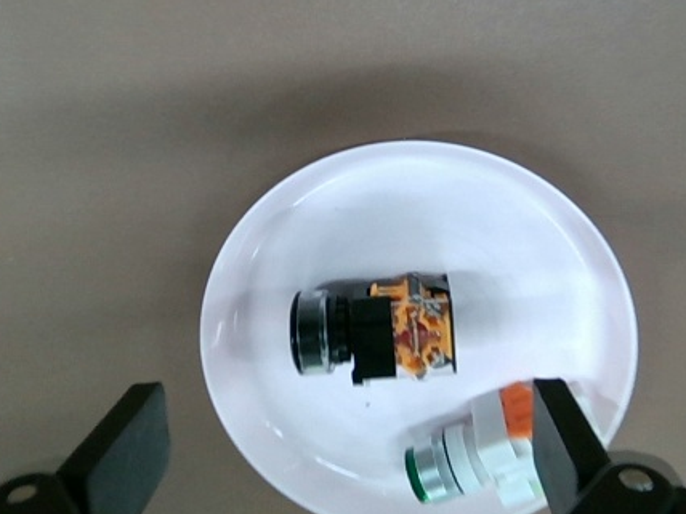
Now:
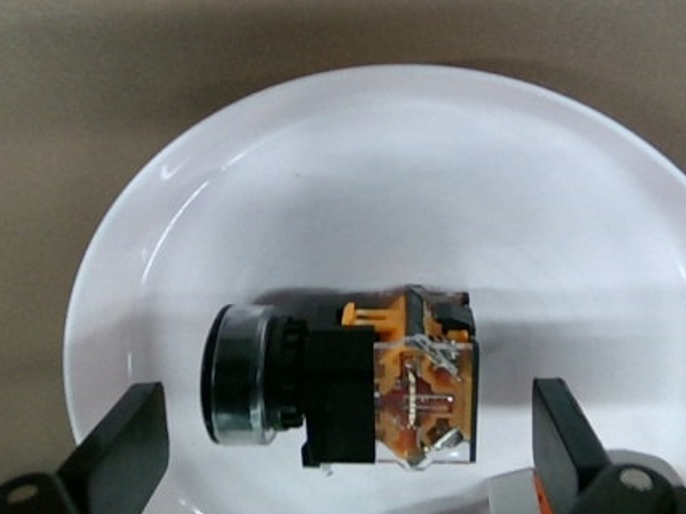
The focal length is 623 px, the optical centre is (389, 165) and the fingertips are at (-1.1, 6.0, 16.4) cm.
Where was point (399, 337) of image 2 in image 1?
[405, 298]
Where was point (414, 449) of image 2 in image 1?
[419, 367]
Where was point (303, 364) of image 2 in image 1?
[349, 320]
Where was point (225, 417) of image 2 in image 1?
[306, 356]
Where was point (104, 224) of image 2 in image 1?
[225, 245]
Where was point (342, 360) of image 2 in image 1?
[372, 315]
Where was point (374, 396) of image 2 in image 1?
[393, 335]
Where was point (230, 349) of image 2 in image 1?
[305, 315]
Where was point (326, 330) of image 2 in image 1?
[361, 299]
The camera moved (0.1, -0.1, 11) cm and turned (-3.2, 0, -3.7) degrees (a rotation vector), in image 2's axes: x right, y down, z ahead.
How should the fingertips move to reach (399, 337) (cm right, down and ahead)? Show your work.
Same point in image 1: (405, 298)
Lens distortion: small
With the camera's turn undone = (405, 298) rotated by (3.2, 0, 3.7) degrees = (397, 263)
Disparity in y = 263 - 337 = -74 px
Pixels from centre = 263 - 165 = 98 px
Depth = (focal length × move down - pixels from centre × move ahead) / disparity = (623 × (-0.1) - 98 × 11) / (-74) = (-62.3 - 1078) / (-74) = -1140.3 / (-74) = 15.4 cm
Right of the camera = (x - centre x) × depth / focal length = (399 - 389) × 15.4 / 623 = 0.2 cm
Down from the camera = (y - centre y) × depth / focal length = (337 - 165) × 15.4 / 623 = 4.3 cm
From the fingertips = (right, down, depth) - fingertips = (0.2, 4.3, 15.4) - (-1.1, 6.0, 16.4) = (1.3, -1.7, -1.0) cm
Between the fingers? maybe
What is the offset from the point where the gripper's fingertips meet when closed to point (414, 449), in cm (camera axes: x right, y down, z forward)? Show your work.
Same point in image 1: (419, 367)
Lens distortion: small
With the camera's turn undone = (419, 367) rotated by (3.2, 0, 3.7) degrees = (407, 331)
Disparity in y = 331 - 449 = -118 px
Pixels from centre = 331 - 165 = 166 px
Depth = (focal length × move down - pixels from centre × move ahead) / disparity = (623 × (-0.1) - 166 × 11) / (-118) = (-62.3 - 1826) / (-118) = -1888.3 / (-118) = 16.0 cm
Right of the camera = (x - centre x) × depth / focal length = (414 - 389) × 16.0 / 623 = 0.6 cm
Down from the camera = (y - centre y) × depth / focal length = (449 - 165) × 16.0 / 623 = 7.3 cm
From the fingertips = (right, down, depth) - fingertips = (0.6, 7.3, 16.0) - (-1.1, 6.0, 16.4) = (1.7, 1.3, -0.4) cm
Between the fingers? maybe
